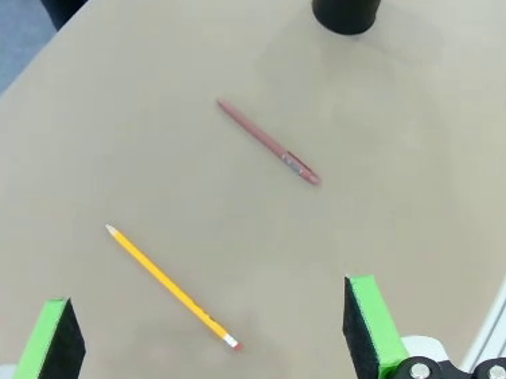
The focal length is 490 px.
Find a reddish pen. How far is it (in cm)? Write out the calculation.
Position in the image: (236, 114)
Edges: (220, 100), (318, 183)
Size in pixels = √((318 − 220)² + (183 − 100)²) = 128 px
Actual size ≈ 14.2 cm
Depth = focal length × actual size / size in pixels = 490 × 14.2 / 128 = 54.4 cm
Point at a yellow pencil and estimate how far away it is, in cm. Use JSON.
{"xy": [116, 234], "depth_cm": 49.1}
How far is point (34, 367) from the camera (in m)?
0.111
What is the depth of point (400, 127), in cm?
52.0
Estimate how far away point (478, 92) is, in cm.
53.0
